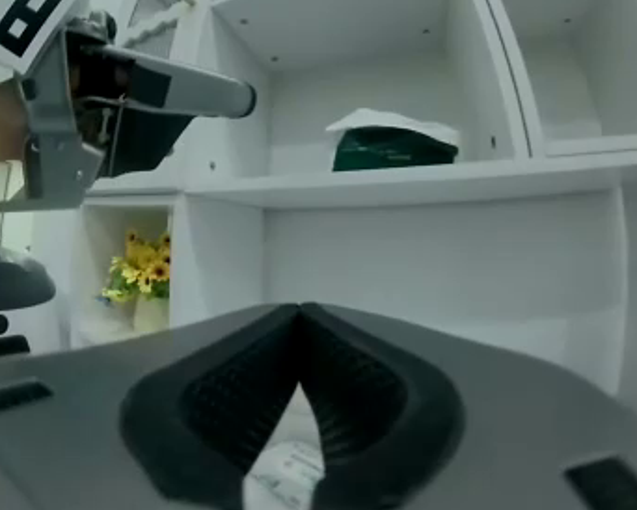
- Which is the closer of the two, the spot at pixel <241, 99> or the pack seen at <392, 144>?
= spot at pixel <241, 99>
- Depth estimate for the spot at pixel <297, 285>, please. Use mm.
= 548
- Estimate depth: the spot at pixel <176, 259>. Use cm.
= 34.9
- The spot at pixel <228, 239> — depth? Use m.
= 0.443
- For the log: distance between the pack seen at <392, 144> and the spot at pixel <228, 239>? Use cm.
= 29.0
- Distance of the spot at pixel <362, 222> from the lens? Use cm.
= 50.5
